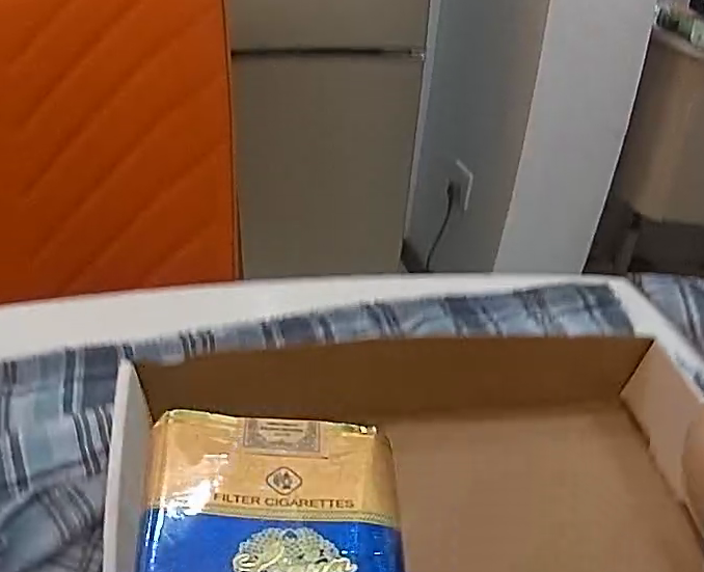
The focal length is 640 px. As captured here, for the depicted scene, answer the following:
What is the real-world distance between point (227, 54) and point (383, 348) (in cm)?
30.6

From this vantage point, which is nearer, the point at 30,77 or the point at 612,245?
the point at 30,77

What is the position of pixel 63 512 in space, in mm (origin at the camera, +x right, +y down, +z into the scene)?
(-107, 82, 209)

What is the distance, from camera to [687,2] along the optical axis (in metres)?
1.450

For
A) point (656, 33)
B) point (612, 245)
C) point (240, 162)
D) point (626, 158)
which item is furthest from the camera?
point (612, 245)

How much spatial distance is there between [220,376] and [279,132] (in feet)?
2.497

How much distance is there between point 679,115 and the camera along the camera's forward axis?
118.0 centimetres

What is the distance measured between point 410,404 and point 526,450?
0.055 meters

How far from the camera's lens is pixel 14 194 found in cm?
48.0

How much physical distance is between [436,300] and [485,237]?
1.008 metres

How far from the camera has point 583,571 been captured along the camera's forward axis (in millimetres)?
217

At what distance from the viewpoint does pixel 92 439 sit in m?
0.240

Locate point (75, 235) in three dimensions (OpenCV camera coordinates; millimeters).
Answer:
(-226, -50, 495)

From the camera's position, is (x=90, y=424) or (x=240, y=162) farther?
(x=240, y=162)

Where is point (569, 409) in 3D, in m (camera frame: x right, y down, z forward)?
(0.103, 0.054, 0.285)

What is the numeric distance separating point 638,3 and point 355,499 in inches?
47.66

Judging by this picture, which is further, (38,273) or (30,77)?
(38,273)

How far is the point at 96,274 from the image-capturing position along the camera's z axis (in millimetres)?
507

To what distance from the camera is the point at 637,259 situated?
1.945 m

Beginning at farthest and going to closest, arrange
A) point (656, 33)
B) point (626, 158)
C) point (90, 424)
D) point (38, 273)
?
point (626, 158), point (656, 33), point (38, 273), point (90, 424)

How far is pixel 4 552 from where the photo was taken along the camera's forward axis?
7.35 inches

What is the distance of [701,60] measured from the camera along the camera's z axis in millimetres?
1090

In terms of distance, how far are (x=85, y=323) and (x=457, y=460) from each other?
197 mm
